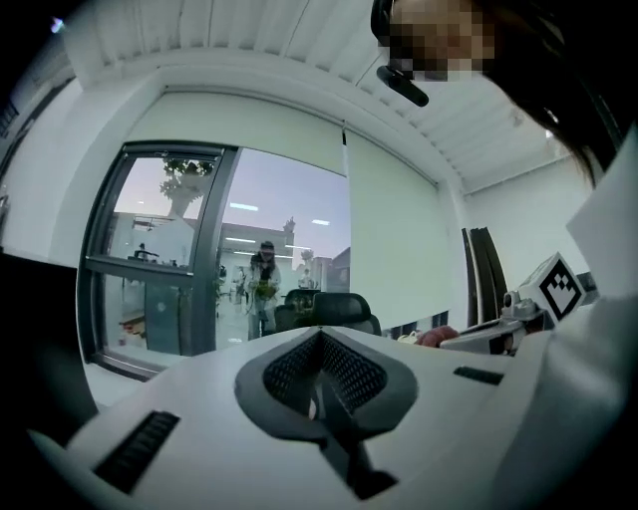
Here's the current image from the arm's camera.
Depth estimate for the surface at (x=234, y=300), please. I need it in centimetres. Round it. 77 centimeters
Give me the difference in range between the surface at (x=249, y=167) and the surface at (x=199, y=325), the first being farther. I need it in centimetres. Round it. 26 centimeters
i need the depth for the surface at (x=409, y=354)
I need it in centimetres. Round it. 6 centimeters
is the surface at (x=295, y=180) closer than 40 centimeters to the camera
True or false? False
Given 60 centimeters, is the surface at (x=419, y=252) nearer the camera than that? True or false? False
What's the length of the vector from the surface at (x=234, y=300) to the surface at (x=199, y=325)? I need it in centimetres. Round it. 23 centimeters
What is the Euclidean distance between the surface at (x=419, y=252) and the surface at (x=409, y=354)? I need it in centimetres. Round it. 162 centimeters
